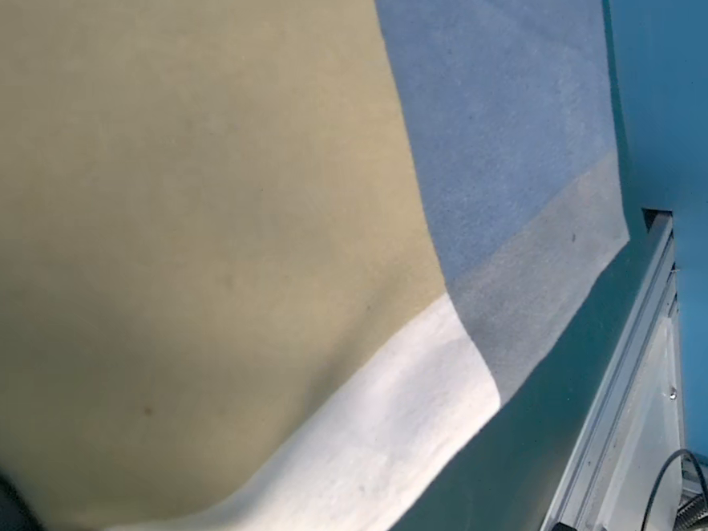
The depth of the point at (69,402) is 3 inches.
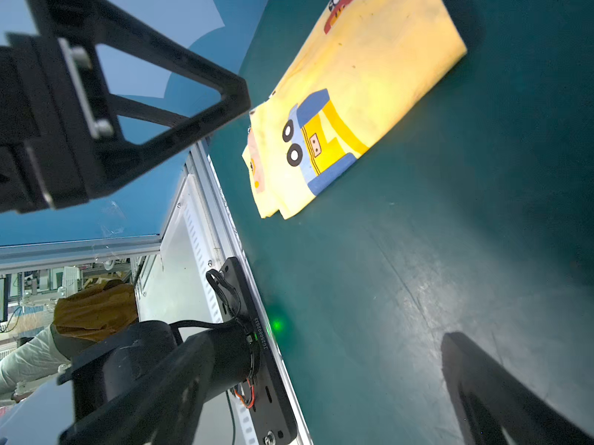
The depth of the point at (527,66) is 5 inches.
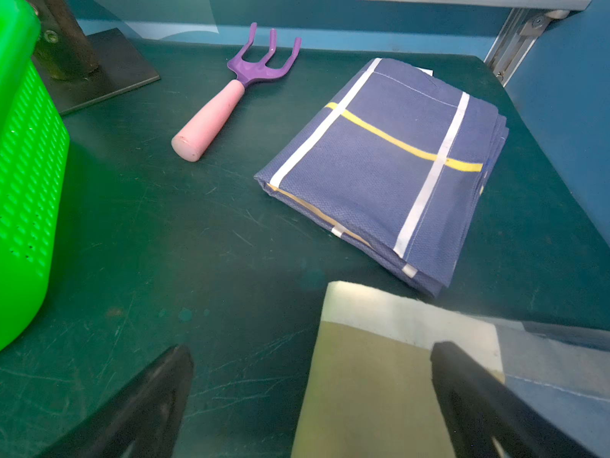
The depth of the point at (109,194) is 9 inches.
